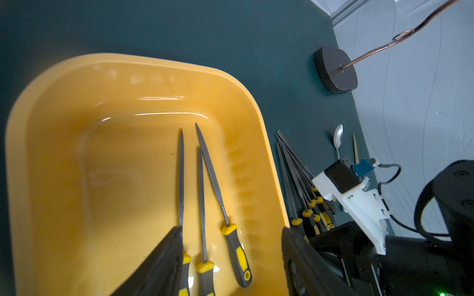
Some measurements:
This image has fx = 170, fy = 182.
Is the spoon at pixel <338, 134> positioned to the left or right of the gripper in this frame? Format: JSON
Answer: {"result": "right"}
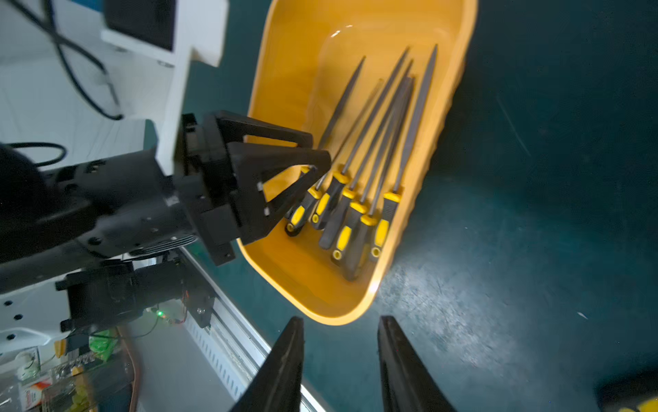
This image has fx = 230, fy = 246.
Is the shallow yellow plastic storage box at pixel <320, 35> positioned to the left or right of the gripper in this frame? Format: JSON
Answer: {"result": "left"}
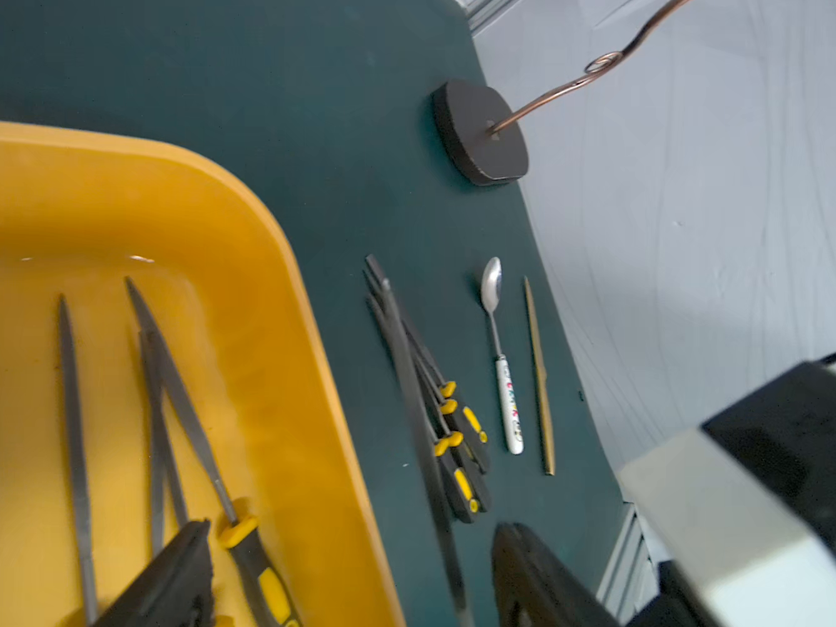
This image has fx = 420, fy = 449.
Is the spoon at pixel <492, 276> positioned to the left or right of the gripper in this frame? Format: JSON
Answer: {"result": "right"}
